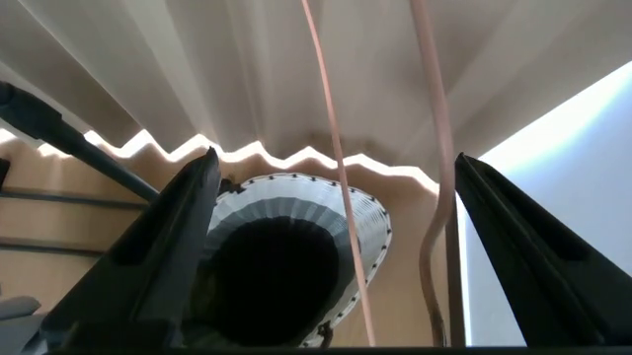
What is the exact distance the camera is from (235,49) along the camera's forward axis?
0.61m

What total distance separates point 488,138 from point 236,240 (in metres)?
0.69

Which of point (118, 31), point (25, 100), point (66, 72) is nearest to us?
point (25, 100)

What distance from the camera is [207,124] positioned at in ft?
2.96

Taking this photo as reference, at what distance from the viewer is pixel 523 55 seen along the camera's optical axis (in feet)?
1.92

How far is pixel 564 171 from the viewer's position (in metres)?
0.61

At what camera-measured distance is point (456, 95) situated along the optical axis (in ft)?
2.44

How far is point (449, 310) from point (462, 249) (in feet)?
0.62

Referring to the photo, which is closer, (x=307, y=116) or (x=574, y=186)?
(x=574, y=186)

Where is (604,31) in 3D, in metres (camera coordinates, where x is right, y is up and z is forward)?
(0.435, 0.222, 0.474)

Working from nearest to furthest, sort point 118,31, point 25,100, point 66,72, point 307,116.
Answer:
point 25,100 → point 118,31 → point 66,72 → point 307,116

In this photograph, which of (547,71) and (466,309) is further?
(466,309)

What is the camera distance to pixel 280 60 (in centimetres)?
64.0

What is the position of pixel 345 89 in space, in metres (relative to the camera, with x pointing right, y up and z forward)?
(0.074, 0.212, 0.754)

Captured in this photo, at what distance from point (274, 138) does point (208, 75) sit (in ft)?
1.07

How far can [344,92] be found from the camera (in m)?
0.77

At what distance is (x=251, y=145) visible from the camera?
3.404 ft

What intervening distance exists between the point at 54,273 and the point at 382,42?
108.5 centimetres

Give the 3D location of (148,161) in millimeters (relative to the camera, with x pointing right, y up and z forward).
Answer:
(-528, 58, 1024)

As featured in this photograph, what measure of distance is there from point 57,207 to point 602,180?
1.35 m

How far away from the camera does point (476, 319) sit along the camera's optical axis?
873 mm

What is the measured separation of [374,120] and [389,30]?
34.2 centimetres

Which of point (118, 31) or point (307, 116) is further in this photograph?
point (307, 116)
